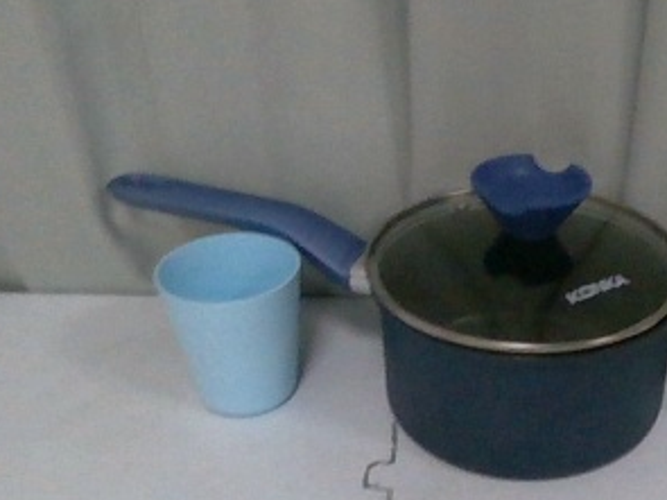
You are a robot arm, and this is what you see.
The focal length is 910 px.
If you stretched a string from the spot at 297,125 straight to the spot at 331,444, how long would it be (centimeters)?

roughly 18.2 centimeters

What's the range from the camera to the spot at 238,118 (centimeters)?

roughly 53.7 centimeters

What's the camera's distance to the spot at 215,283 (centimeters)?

roughly 53.4 centimeters

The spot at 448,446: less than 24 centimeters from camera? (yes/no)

no

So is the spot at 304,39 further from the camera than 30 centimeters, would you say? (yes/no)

yes

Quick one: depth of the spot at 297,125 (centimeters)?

roughly 53.5 centimeters

